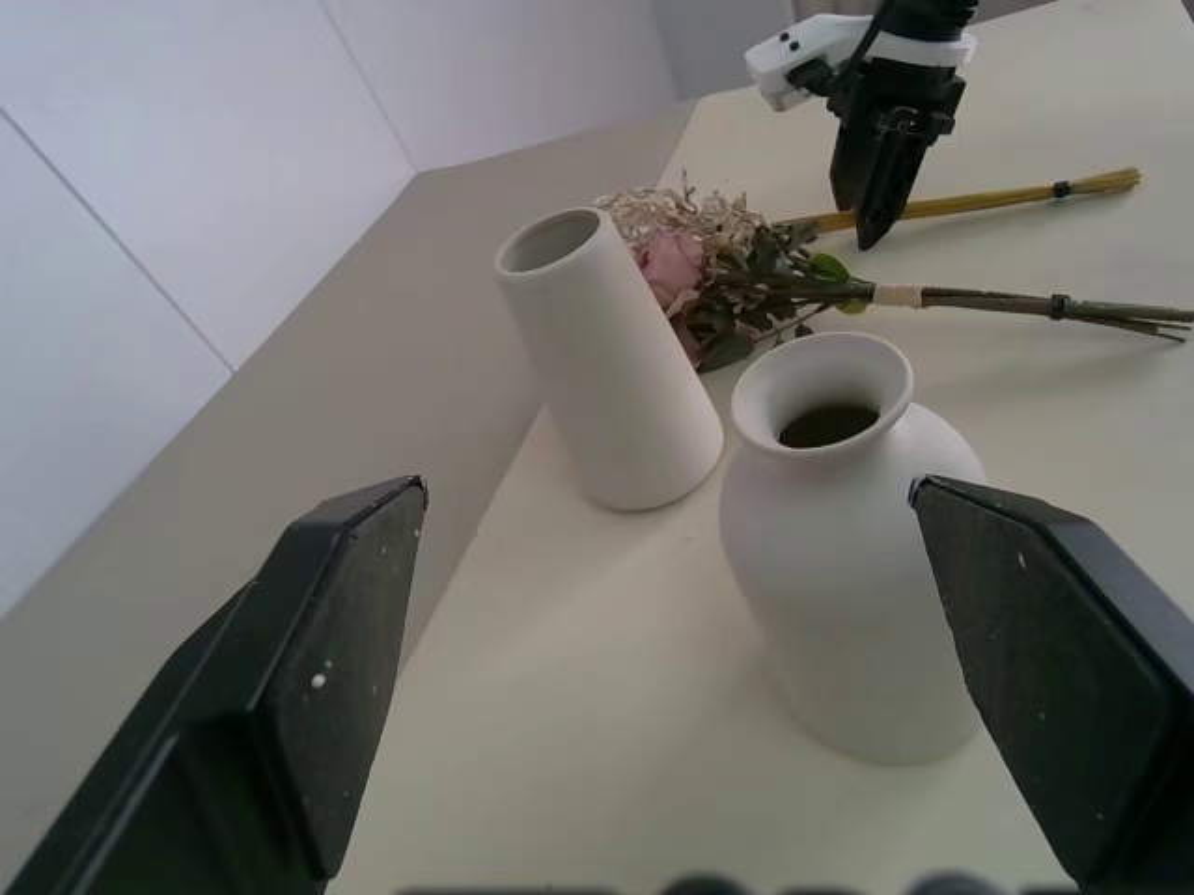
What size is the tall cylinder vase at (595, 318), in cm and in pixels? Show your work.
True size ≈ 14.8 cm
Endpoints: (554, 215), (669, 502)
Size in pixels = sqrt((669 - 554)^2 + (502 - 215)^2) = 309 px
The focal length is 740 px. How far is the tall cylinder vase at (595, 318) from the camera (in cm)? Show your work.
Depth = focal length * true size / size in pixels = 740 * 14.8 / 309 = 35.4 cm
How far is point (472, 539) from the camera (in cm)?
40.4
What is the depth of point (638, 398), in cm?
33.6
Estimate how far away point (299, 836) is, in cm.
6.5
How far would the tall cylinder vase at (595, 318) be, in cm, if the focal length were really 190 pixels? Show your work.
Depth = focal length * true size / size in pixels = 190 * 14.8 / 309 = 9.1 cm
